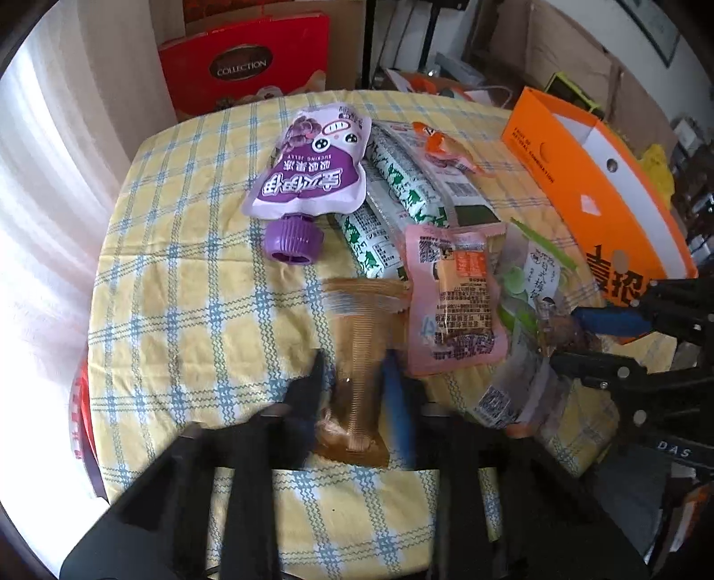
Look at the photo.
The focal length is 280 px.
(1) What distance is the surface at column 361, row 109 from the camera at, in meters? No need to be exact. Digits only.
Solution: 0.23
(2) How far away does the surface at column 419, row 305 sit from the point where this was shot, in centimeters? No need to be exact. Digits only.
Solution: 14
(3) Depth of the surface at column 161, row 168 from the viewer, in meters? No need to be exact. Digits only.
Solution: 0.19
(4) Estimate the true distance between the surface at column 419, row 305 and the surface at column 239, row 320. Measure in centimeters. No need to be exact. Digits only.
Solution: 9
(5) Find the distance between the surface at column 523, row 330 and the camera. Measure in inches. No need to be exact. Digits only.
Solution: 6
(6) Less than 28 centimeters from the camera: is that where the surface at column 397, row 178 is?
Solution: yes
